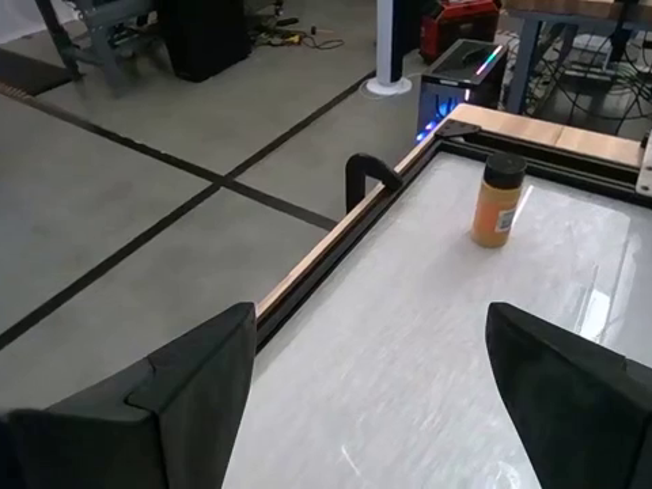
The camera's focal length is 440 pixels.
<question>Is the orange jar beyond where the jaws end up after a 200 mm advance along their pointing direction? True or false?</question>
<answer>True</answer>
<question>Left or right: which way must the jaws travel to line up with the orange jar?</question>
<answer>right</answer>
